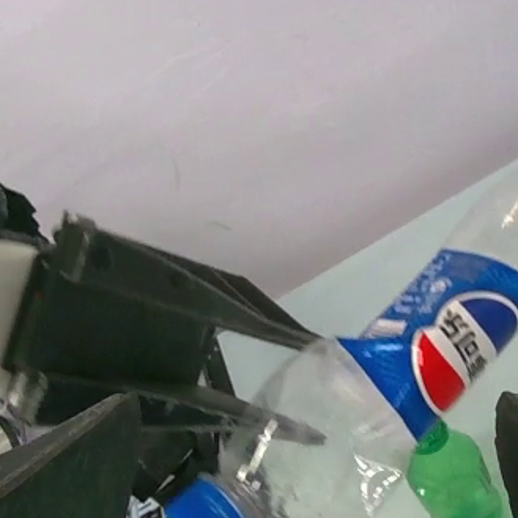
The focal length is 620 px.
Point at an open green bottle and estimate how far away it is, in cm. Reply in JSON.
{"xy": [457, 490], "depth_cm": 46.7}
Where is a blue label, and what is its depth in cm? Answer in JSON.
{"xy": [441, 364], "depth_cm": 23.7}
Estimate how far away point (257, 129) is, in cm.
79.9
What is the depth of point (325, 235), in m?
0.920
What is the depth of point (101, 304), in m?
0.258
